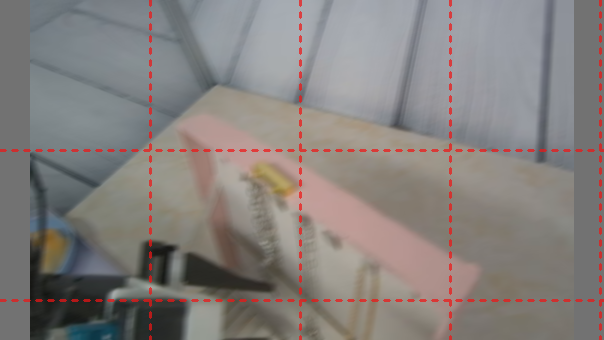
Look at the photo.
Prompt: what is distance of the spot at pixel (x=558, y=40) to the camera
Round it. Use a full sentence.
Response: From the viewpoint of this photo, the spot at pixel (x=558, y=40) is 34 centimetres away.

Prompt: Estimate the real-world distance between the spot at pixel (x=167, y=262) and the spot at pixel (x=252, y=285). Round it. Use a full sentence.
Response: The distance from the spot at pixel (x=167, y=262) to the spot at pixel (x=252, y=285) is 6 centimetres.

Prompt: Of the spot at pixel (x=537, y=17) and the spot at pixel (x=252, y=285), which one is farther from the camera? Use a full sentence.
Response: Depth comparison of the spot at pixel (x=252, y=285) and the spot at pixel (x=537, y=17): the farther is the spot at pixel (x=537, y=17).

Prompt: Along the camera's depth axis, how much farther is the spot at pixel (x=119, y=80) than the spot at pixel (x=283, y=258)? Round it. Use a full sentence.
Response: Subtracting the depth of the spot at pixel (x=283, y=258) from that of the spot at pixel (x=119, y=80) gives 44 centimetres.

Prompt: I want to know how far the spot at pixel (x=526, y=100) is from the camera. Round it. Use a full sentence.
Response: Looking through the camera, the spot at pixel (x=526, y=100) is about 39 centimetres away.

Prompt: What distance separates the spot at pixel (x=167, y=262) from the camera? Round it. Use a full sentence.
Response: The picture puts the spot at pixel (x=167, y=262) at a depth of 22 centimetres.

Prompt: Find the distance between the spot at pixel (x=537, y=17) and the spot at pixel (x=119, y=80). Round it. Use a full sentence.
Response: The estimated distance from the spot at pixel (x=119, y=80) to the spot at pixel (x=537, y=17) is 72 centimetres.

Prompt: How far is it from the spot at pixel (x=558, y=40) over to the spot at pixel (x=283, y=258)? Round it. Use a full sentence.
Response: Measured point to point, the spot at pixel (x=558, y=40) and the spot at pixel (x=283, y=258) are 37 centimetres apart.

